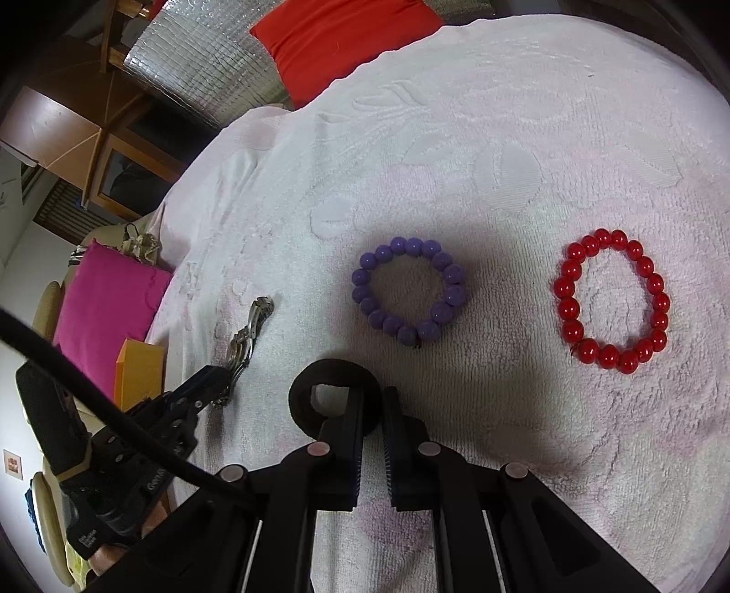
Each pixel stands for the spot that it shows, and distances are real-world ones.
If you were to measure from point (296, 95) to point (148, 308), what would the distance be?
0.595 m

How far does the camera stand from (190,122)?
66.0cm

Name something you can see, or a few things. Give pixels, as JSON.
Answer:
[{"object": "purple bead bracelet", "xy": [408, 289]}, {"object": "dark brown ring bangle", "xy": [303, 402]}, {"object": "red bead bracelet", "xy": [612, 300]}]

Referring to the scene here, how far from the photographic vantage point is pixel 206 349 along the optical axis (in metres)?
0.247

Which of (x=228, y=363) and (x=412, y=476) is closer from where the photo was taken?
(x=412, y=476)

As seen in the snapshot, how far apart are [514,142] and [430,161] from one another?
0.055 meters

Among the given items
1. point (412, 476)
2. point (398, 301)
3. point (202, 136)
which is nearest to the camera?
point (412, 476)

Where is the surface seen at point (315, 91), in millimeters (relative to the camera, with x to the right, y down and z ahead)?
(-120, -509, 458)

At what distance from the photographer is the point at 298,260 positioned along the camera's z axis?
0.188 meters

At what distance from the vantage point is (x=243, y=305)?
220 mm

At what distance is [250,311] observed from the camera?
19.4 cm

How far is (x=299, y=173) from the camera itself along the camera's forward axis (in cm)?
25.2

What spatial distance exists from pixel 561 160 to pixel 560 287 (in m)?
0.080

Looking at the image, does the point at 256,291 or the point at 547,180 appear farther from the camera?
the point at 256,291

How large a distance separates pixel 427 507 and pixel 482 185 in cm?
14.7

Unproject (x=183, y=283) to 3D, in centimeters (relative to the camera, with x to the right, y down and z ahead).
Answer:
(-28.8, -5.9, 36.3)

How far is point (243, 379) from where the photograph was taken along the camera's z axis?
19.3 cm

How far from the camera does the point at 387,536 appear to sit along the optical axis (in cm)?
9.8
